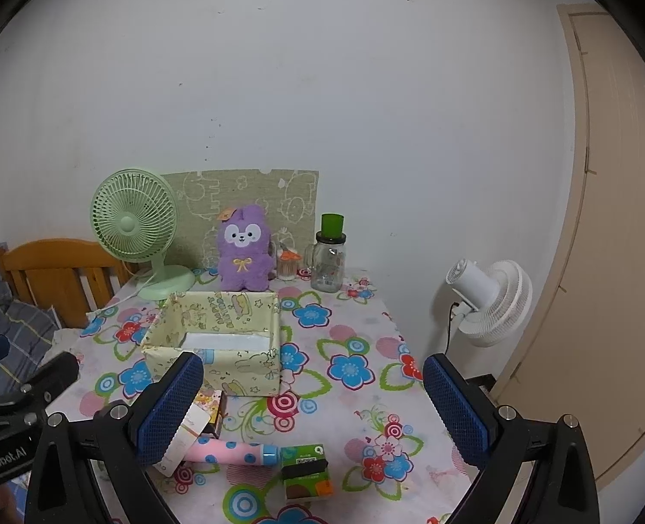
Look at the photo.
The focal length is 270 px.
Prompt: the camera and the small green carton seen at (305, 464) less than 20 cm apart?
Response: No.

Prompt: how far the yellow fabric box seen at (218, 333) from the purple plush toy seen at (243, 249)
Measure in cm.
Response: 23.2 cm.

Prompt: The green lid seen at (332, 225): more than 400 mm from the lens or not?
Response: Yes.

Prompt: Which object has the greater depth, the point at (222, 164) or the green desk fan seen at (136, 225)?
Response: The point at (222, 164).

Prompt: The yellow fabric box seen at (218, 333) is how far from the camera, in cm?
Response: 46.0 cm.

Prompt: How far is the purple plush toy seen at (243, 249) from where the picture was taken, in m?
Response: 0.622 m.

